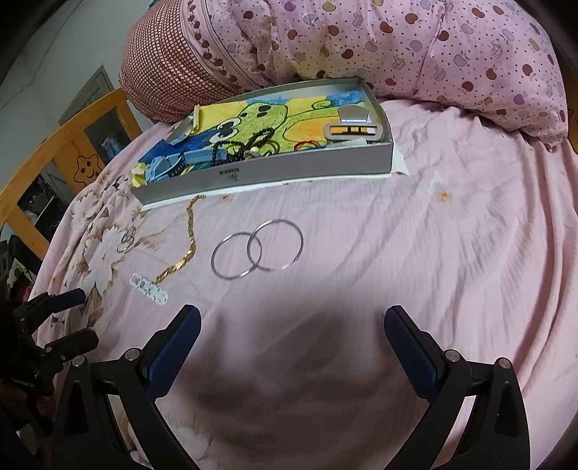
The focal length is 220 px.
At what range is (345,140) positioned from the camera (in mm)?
190

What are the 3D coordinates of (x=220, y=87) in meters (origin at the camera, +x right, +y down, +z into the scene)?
(-0.151, -0.332, 0.370)

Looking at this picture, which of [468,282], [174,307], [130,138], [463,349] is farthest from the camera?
[130,138]

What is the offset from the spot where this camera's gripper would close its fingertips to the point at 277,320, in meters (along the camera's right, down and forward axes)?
(-0.010, 0.012, 0.005)

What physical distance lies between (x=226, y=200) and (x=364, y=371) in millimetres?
202

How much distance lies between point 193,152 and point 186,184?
0.239 feet

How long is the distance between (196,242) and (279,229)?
0.268 ft

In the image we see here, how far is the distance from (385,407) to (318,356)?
0.050 meters

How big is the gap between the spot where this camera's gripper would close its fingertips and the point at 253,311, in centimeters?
3.0

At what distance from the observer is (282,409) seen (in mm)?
98

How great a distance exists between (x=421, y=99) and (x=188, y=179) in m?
0.382

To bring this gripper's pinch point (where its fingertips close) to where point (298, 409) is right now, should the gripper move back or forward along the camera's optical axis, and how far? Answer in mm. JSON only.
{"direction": "back", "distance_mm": 32}

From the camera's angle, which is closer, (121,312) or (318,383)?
(318,383)

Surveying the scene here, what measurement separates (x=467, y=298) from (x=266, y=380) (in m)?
0.134

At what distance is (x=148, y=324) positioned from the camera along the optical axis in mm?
150

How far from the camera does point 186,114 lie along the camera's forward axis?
48.1cm

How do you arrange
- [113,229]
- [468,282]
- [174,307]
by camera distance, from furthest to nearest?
[113,229]
[174,307]
[468,282]

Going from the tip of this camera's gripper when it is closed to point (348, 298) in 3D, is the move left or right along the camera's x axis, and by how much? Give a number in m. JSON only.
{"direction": "right", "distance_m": 0.034}

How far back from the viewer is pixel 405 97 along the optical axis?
284mm

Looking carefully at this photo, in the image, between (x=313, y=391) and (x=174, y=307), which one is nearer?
(x=313, y=391)

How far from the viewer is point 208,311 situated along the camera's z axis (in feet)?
0.486

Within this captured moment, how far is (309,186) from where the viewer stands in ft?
0.679

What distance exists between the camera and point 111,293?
179 millimetres

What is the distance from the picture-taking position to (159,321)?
149mm

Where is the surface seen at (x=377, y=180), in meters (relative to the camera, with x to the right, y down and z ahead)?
(0.081, -0.059, 0.192)

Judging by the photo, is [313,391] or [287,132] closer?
[313,391]

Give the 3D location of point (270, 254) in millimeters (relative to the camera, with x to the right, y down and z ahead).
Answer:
(-15, 8, 168)
